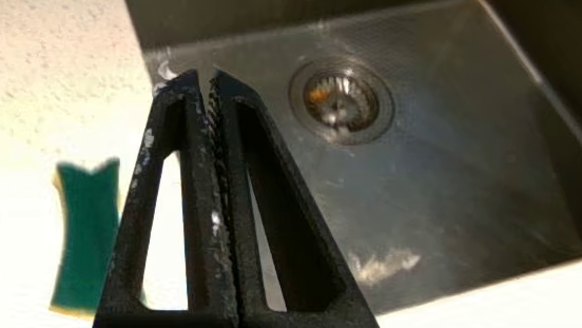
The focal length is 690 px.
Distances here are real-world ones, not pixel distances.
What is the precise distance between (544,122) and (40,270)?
62.8 cm

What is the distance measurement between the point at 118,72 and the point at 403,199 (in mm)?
365

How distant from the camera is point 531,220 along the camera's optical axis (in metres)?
0.75

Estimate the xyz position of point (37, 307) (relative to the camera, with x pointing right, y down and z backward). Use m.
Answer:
(-0.144, 0.083, -0.375)

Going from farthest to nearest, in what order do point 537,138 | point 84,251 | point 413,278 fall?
point 537,138, point 413,278, point 84,251

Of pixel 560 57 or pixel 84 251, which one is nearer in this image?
pixel 84 251

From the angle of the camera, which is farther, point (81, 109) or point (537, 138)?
point (537, 138)

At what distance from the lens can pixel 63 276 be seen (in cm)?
37.6

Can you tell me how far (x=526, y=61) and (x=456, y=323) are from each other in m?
0.52

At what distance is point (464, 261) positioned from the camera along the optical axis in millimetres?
711

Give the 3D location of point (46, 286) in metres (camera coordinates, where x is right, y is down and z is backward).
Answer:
(-0.141, 0.072, -0.383)

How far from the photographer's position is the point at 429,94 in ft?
2.73

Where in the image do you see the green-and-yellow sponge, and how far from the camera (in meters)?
(85, 235), 0.391 meters

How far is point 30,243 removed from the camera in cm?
39.3

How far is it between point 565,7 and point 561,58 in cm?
5.7

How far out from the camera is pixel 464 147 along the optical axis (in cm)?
80.1

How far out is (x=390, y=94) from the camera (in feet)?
2.69

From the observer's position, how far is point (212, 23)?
0.75 m
